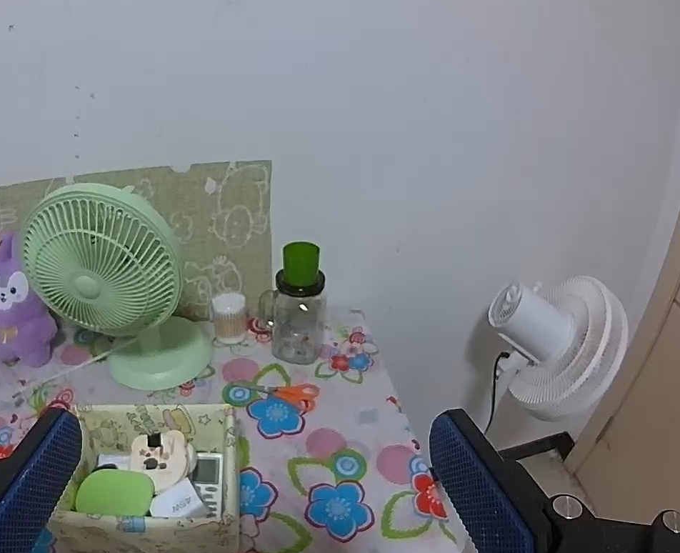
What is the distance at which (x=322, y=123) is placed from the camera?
645 mm

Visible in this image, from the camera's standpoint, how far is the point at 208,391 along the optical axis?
0.60m

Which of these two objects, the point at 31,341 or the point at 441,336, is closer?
the point at 31,341

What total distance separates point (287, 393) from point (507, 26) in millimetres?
696

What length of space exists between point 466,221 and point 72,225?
2.154 feet

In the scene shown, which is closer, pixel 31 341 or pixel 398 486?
pixel 398 486

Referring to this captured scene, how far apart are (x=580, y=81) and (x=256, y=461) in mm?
863

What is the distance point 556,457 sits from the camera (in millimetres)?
1367

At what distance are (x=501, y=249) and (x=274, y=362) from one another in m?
0.50

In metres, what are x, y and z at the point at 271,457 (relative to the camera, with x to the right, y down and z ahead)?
(-0.081, 0.227, 0.516)

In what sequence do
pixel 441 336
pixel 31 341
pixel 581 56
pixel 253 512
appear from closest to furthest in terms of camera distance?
pixel 253 512
pixel 31 341
pixel 581 56
pixel 441 336

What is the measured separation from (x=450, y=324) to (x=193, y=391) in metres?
0.55

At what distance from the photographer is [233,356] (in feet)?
2.22

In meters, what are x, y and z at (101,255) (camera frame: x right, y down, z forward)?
(-0.255, -0.024, 0.425)

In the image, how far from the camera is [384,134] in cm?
67.8

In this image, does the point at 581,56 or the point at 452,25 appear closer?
the point at 452,25

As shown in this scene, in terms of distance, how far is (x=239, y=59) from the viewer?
1.849ft

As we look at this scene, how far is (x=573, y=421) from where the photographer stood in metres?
1.32

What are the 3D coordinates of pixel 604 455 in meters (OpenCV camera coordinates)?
(0.896, 0.555, 1.166)

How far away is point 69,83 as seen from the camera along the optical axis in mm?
504

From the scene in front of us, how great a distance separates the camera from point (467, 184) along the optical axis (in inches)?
29.96

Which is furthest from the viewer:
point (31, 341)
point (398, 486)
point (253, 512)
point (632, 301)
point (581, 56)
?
point (632, 301)

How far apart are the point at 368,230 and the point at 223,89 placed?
33.5cm
